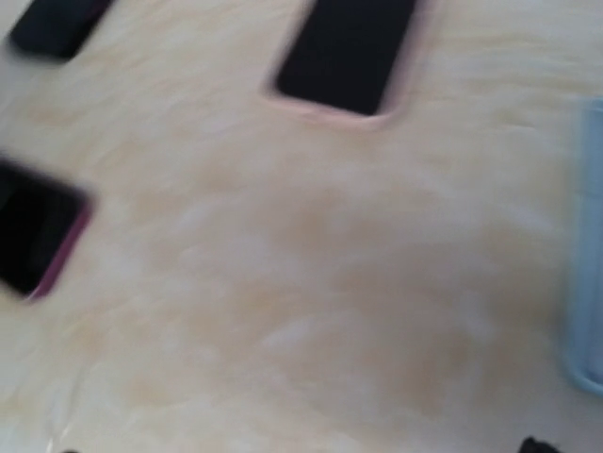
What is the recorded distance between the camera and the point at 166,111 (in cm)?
28.2

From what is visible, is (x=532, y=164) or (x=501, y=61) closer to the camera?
(x=532, y=164)

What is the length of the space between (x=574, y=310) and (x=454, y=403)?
0.071 m

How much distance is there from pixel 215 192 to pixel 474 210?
0.134m

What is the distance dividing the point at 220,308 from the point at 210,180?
0.071 metres

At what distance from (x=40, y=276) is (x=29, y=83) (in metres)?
0.159

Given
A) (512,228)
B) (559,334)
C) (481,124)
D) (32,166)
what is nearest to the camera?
(559,334)

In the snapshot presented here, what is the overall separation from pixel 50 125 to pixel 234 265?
0.170 meters

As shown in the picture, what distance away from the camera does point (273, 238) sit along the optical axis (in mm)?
240

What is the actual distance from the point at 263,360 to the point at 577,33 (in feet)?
0.857

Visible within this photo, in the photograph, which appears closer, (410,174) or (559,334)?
(559,334)

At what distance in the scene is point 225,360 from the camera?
22.1cm

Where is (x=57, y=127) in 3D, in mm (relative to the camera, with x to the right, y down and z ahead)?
(-158, -65, 295)

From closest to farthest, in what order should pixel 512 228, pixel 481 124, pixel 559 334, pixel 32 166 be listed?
pixel 559 334 → pixel 512 228 → pixel 481 124 → pixel 32 166

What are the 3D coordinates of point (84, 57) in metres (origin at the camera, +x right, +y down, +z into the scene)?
(-0.152, -0.121, 0.316)

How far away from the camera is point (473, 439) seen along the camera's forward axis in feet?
0.623

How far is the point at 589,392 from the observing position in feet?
0.614

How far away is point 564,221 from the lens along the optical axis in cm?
21.7

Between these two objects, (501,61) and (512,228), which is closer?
(512,228)

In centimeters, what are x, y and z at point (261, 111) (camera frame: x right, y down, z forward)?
(-2.0, -6.6, 27.0)

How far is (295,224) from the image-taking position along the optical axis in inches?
9.49

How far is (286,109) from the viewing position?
26.7 centimetres

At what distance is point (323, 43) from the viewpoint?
270mm
